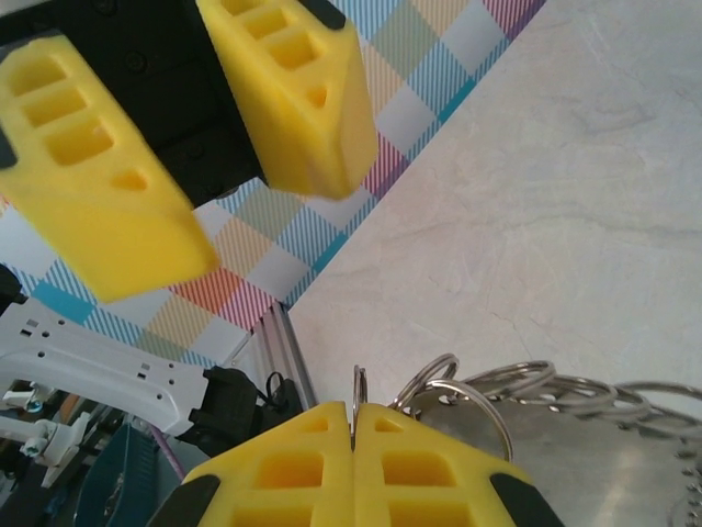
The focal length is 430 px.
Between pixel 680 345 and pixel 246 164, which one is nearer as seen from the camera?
pixel 246 164

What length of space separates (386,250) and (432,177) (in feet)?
0.423

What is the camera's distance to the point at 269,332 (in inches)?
29.74

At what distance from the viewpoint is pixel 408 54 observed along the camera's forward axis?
695 millimetres

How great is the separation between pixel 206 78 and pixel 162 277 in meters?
0.081

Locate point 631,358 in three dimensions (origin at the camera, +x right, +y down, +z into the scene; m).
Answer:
(0.205, 0.067, 0.307)

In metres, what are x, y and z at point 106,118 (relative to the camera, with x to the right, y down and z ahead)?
(-0.047, -0.029, 0.084)

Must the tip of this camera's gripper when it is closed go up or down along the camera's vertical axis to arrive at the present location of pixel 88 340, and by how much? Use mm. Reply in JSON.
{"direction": "down", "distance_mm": 38}

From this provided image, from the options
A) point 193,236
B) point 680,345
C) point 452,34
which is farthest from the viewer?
point 452,34

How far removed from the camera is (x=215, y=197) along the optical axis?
6.07 inches

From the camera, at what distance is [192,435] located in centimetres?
44.1

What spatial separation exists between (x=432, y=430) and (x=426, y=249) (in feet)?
1.592

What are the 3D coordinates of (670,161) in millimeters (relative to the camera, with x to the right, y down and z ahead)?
(279, -88, 366)

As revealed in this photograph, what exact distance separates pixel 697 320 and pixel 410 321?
26.9cm

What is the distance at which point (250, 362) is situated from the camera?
0.746 metres

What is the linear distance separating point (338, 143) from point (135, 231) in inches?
1.62

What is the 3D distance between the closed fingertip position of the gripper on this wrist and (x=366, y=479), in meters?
0.031

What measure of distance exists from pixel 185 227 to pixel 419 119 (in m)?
0.731

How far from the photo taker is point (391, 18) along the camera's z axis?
664mm

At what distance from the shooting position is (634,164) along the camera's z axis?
0.390 m

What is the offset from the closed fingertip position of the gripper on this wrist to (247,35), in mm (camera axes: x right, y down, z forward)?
(-24, -87, 5)

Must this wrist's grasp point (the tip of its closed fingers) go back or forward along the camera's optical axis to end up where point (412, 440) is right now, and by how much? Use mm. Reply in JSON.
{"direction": "back", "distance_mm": 20}

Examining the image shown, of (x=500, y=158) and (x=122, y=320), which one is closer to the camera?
(x=500, y=158)

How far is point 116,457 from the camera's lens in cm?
86.1

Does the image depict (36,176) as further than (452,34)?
No

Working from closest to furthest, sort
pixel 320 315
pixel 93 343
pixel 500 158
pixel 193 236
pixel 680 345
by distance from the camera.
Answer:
pixel 193 236
pixel 680 345
pixel 93 343
pixel 500 158
pixel 320 315

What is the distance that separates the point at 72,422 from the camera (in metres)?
1.260
